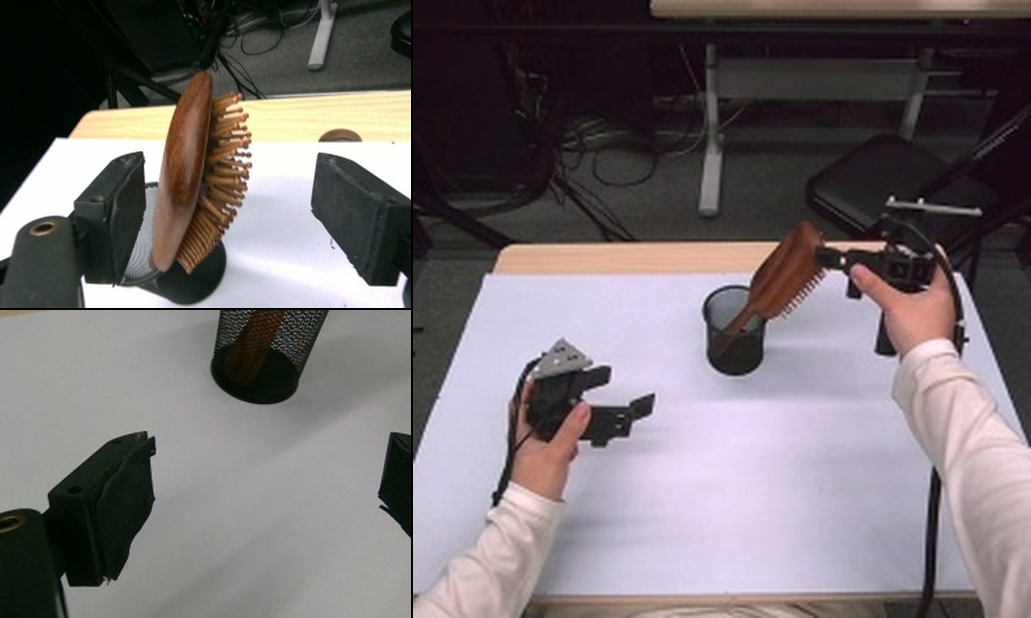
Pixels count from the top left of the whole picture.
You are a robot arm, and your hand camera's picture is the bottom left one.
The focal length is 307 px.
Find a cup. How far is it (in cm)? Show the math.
Position in the image: (269, 344)
Opposite edges: (218, 329), (313, 344)
Span in the image = sqrt((313 - 218)^2 + (344 - 329)^2) = 96 px
Physical span ≈ 7.5 cm
Depth = focal length * physical span / span in the image = 307 * 7.5 / 96 = 24.0 cm
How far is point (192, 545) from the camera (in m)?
0.18
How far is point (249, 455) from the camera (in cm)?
22.8
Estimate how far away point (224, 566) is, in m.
0.18
